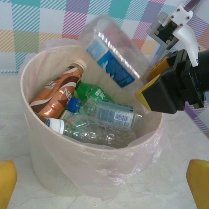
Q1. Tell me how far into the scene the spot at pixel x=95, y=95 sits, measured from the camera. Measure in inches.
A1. 16.2 inches

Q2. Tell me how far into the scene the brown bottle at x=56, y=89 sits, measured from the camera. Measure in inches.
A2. 13.2 inches

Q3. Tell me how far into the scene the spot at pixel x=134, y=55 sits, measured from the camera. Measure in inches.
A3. 11.4 inches

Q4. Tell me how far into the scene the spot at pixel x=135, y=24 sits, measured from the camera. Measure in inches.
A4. 30.7 inches

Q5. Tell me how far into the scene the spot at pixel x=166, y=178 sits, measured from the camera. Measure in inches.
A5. 22.3 inches

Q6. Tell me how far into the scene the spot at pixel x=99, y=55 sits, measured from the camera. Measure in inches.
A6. 10.7 inches

